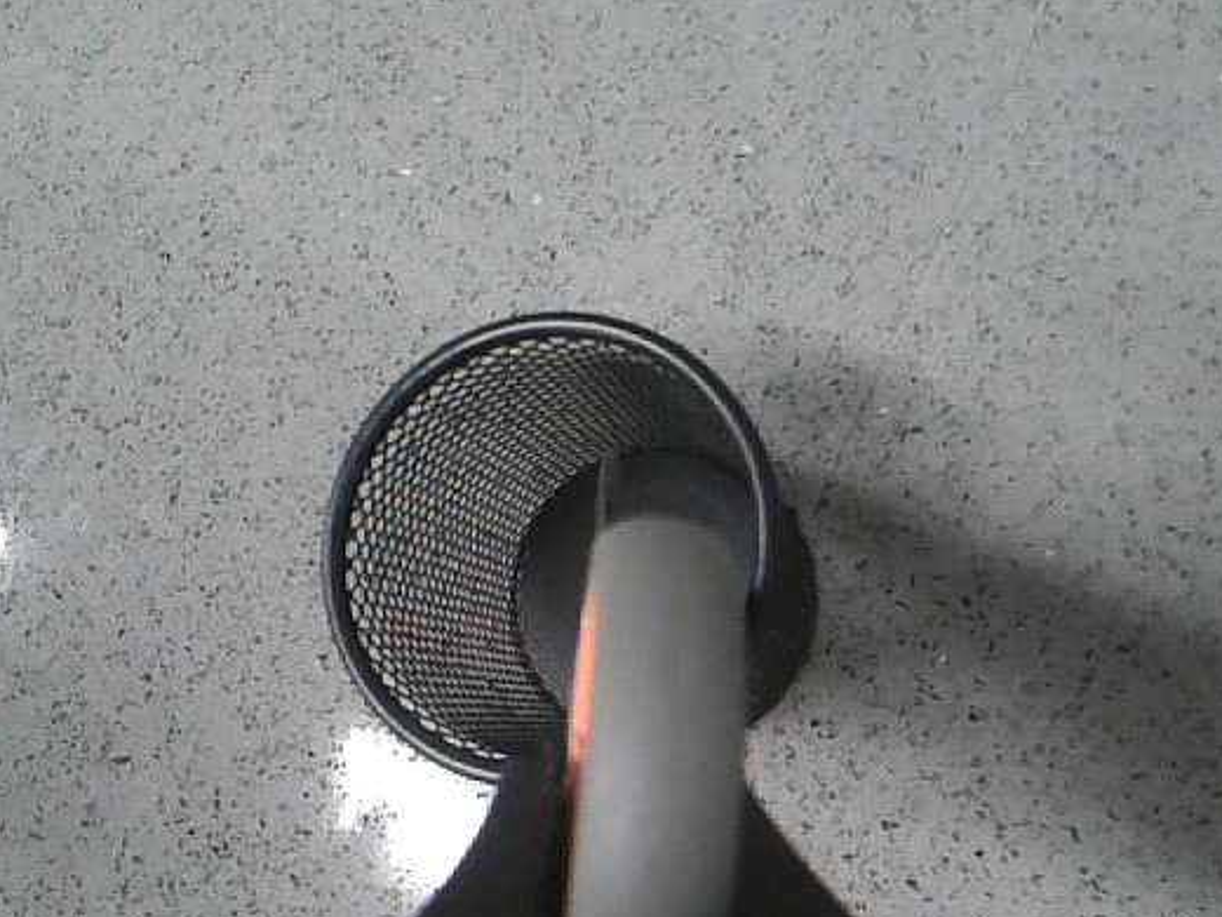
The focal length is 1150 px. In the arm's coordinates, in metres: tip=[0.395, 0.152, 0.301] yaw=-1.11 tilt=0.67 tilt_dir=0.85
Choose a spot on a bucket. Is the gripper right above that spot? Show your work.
Bucket: pixel (438, 558)
Going straight down, the gripper lands at: (838, 829)
Gap right in the image ≈ -0.078 m
Gap up in the image ≈ 0.062 m
Image right, in the arm's axes = (cos(yaw), sin(yaw)) = (cos(-1.11), sin(-1.11)) = (0.445, -0.896)
Image up, in the arm's axes = (-sin(yaw), cos(yaw)) = (0.896, 0.445)
Move = gap right × image right + gap up × image up = -0.078 × (0.445, -0.896) + 0.062 × (0.896, 0.445) = (0.021, 0.097) m
Target = tip + move = (0.395, 0.152) + (0.021, 0.097) = (0.416, 0.249) m
Distance to move = √(0.021² + 0.097²) = 0.099 m
Lined up (within 0.02 m)? 0.099 ≥ 0.02, so no
